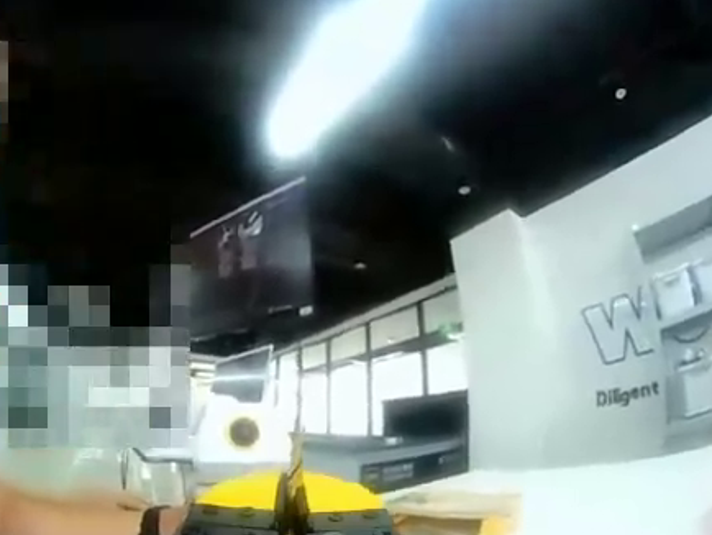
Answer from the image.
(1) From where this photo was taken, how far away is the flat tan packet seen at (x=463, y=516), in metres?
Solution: That's 0.38 m.
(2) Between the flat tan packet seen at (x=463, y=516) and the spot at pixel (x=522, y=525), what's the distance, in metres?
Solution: Roughly 0.15 m.
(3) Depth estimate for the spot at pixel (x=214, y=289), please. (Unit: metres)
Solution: Maybe 0.87 m.
